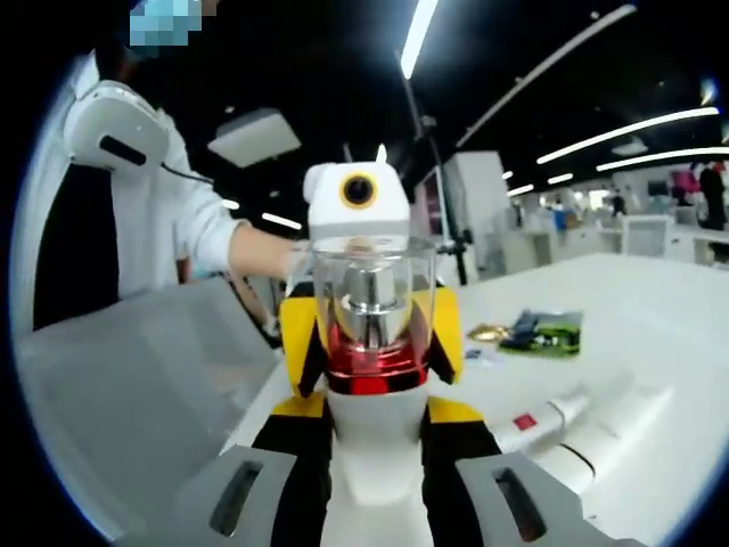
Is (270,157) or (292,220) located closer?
(270,157)

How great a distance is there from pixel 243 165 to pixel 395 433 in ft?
12.468

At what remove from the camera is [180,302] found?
0.894ft

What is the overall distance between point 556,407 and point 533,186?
5131mm

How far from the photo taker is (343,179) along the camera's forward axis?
0.164m

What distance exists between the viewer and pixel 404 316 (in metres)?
0.076

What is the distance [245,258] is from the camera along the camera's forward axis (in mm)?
297

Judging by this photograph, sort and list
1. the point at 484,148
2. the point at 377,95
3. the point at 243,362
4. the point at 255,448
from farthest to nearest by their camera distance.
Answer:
1. the point at 484,148
2. the point at 377,95
3. the point at 243,362
4. the point at 255,448

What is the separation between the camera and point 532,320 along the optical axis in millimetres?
339

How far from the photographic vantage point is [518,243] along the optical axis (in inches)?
127.81

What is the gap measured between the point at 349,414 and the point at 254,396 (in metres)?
0.300

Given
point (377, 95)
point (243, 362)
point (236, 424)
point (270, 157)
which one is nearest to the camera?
point (236, 424)

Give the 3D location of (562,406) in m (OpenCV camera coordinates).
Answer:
(0.140, 0.095, 0.126)

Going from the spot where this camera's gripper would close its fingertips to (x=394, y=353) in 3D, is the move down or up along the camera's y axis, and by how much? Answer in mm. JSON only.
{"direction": "up", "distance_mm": 32}

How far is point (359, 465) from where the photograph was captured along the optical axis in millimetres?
81

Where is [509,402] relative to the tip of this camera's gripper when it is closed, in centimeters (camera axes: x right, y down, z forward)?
(11.3, 6.0, 5.7)

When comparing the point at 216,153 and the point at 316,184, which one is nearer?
the point at 316,184

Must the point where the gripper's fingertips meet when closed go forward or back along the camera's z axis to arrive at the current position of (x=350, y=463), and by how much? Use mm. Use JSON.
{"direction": "back", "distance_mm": 45}

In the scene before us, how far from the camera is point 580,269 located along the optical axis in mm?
557

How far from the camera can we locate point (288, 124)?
91.95 inches

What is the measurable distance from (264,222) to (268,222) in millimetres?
75

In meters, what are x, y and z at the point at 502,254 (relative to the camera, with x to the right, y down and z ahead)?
(2.050, -0.464, 3.610)

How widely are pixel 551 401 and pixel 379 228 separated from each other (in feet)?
0.640

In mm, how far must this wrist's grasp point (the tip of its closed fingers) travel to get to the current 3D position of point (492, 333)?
272

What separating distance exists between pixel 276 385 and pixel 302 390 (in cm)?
27.3

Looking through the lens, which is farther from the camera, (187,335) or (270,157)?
(270,157)

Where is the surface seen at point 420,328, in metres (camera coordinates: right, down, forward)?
(0.014, 0.015, 0.079)
